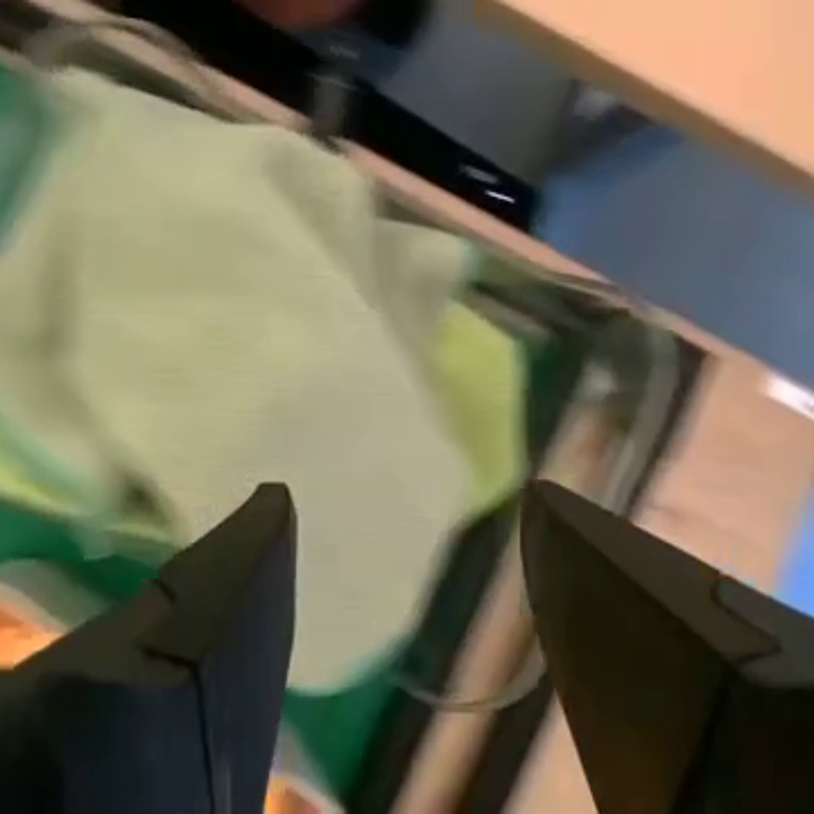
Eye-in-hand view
Current distance from fingertips to the pale green towel located at [202, 340] in inches? Round it.
The pale green towel located at [202, 340] is located 6in from the end effector's fingertips.
